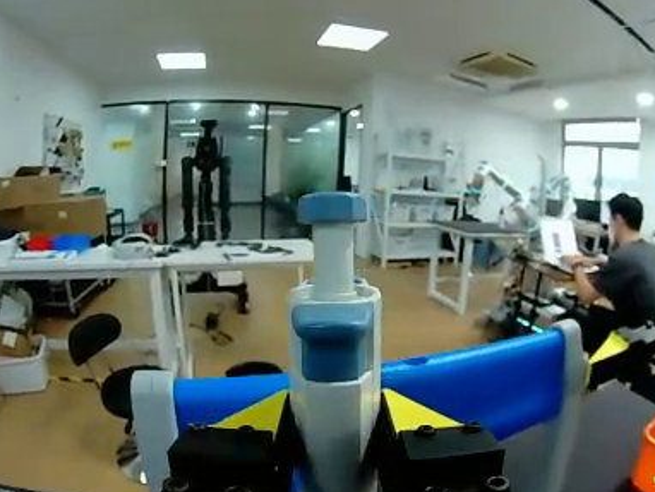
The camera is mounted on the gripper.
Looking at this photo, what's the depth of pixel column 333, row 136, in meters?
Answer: 5.909 m
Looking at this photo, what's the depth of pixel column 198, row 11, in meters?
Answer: 2.642 m
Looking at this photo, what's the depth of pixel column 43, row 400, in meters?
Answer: 1.397 m
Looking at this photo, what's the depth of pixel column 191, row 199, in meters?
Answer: 2.888 m
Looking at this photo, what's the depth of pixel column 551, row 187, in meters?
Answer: 2.909 m
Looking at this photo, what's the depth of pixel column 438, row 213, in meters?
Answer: 4.758 m
